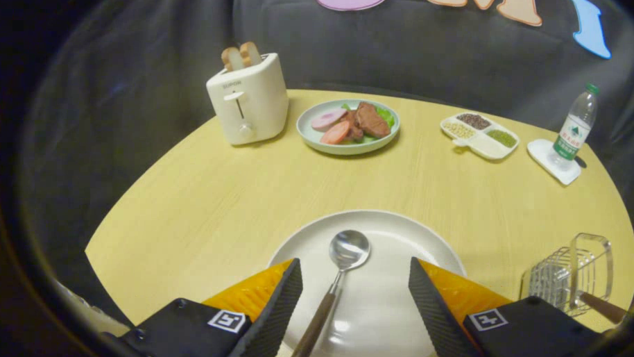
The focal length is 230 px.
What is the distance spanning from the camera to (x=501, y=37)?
1.150ft

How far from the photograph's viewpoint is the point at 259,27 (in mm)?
668

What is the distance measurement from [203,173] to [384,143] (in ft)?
1.181

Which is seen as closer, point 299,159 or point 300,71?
point 299,159

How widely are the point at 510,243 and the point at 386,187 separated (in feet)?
0.702

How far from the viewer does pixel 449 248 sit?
205 millimetres

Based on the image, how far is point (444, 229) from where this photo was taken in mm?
260

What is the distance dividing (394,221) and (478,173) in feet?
0.694

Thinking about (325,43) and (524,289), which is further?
(325,43)

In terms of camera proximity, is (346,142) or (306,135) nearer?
(346,142)

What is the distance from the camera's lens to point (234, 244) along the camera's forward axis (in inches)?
11.51

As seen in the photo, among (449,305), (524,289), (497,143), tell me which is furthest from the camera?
(497,143)

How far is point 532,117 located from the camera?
17.80 inches

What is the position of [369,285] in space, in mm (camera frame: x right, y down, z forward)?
(52, 134, 217)

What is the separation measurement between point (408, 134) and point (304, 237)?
332 millimetres

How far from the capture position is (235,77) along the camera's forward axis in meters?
0.361

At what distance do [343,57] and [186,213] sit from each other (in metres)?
0.690

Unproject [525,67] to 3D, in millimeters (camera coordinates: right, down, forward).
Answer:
(576, -386, 365)

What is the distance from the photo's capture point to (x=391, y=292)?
20.6 centimetres

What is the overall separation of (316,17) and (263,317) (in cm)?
83.8

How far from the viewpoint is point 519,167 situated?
0.315 metres

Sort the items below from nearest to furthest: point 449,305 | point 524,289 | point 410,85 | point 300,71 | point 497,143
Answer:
point 449,305, point 524,289, point 497,143, point 410,85, point 300,71

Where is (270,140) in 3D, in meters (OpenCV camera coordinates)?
(-0.101, -0.092, 0.478)
